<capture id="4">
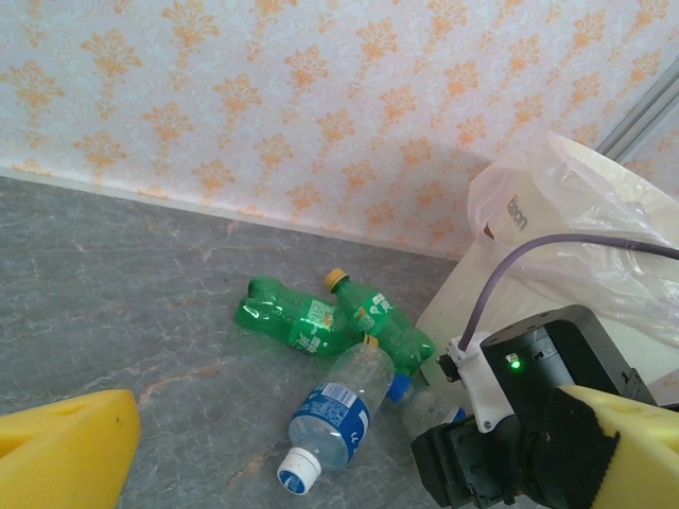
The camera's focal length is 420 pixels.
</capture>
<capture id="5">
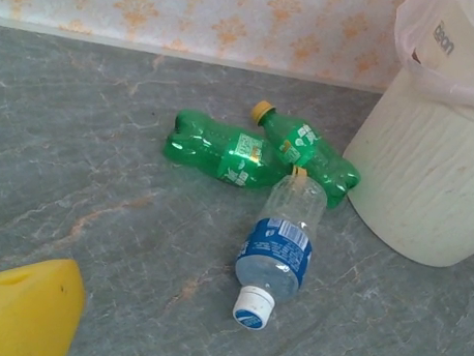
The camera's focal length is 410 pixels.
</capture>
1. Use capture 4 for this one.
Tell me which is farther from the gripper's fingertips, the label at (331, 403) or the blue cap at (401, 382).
the blue cap
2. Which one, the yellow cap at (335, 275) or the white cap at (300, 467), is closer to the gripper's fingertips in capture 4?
the white cap
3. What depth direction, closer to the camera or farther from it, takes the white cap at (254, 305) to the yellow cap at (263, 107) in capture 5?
farther
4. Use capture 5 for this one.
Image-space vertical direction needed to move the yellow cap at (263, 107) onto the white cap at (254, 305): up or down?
down
